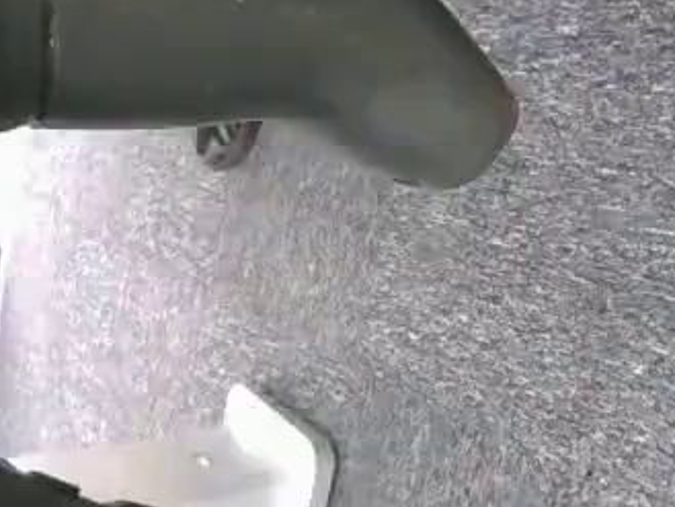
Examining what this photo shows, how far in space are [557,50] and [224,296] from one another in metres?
0.717

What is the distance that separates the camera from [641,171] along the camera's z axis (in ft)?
2.368

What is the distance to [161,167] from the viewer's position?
5.304 feet

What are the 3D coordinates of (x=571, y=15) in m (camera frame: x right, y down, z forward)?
(0.214, -0.217, 0.808)

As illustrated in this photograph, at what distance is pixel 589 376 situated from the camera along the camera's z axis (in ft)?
2.455

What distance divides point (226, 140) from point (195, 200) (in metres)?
0.148

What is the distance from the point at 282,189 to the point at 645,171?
0.620 metres

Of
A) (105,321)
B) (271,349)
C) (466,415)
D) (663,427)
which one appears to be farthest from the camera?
(105,321)

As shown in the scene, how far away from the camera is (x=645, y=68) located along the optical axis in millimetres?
727

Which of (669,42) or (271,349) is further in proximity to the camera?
(271,349)

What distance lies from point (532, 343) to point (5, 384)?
1.945 m

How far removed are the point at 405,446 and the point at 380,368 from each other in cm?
9.9

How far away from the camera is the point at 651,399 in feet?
2.260

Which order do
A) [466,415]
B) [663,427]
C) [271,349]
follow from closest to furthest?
[663,427]
[466,415]
[271,349]

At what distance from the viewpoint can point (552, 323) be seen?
0.794 metres

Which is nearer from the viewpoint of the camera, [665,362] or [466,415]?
[665,362]

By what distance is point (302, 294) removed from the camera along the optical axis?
1.185 metres

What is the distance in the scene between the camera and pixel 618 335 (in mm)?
725

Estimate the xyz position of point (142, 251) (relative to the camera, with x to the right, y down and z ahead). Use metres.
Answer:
(-0.333, 0.001, 1.674)

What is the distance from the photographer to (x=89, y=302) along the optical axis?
75.11 inches

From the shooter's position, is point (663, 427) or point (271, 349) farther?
point (271, 349)

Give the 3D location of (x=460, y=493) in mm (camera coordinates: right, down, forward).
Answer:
(125, 245, 883)

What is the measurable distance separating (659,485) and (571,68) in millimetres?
381
